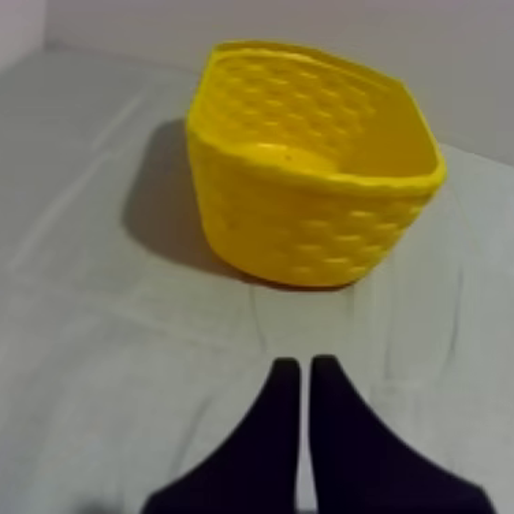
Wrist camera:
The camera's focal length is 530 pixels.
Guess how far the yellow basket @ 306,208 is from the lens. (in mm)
344
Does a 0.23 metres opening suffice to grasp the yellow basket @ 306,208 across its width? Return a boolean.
true
